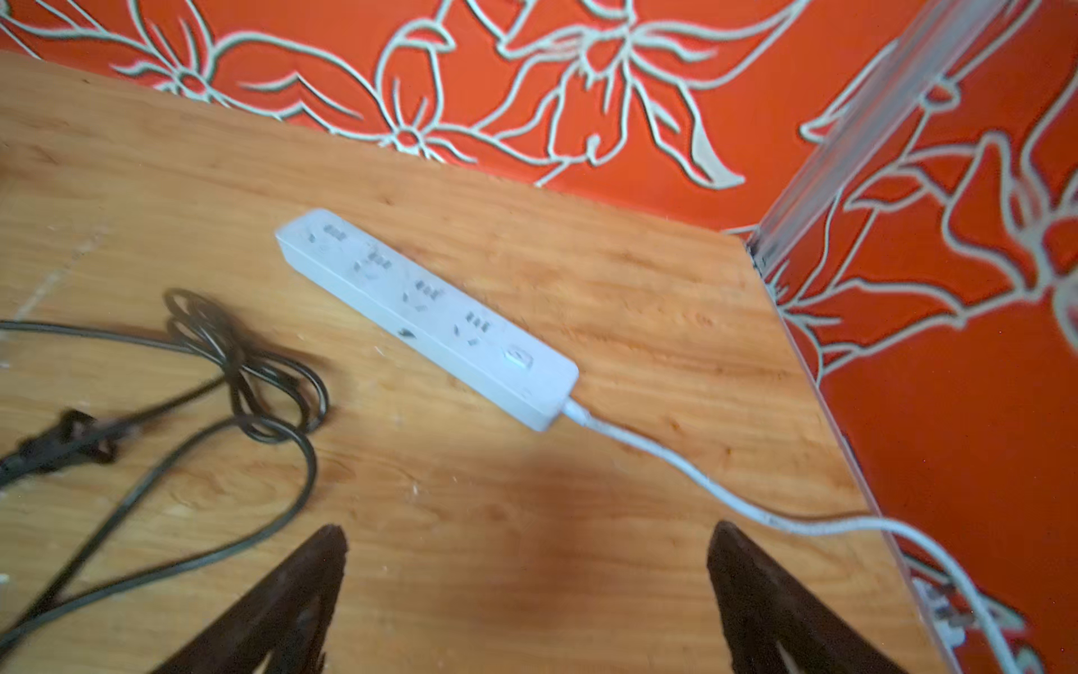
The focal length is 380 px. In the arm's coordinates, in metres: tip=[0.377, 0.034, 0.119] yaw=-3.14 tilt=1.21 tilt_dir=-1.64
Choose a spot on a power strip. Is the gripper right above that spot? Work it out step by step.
Power strip: pixel (439, 321)
Where the gripper would land: (477, 617)
Offset right in the image ≈ -0.044 m
Offset up in the image ≈ 0.147 m
Image right, in the arm's axes = (cos(yaw), sin(yaw)) = (cos(-3.14), sin(-3.14)) = (-1.000, -0.002)
Image up, in the arm's axes = (-sin(yaw), cos(yaw)) = (0.002, -1.000)
Move = offset right × image right + offset up × image up = -0.044 × (-1.000, -0.002) + 0.147 × (0.002, -1.000) = (0.044, -0.147) m
Target = tip + move = (0.377, 0.034) + (0.044, -0.147) = (0.421, -0.113) m
Length of the move = √(0.044² + (-0.147)²) = 0.153 m
Lined up (within 0.02 m)? 0.153 ≥ 0.02, so no
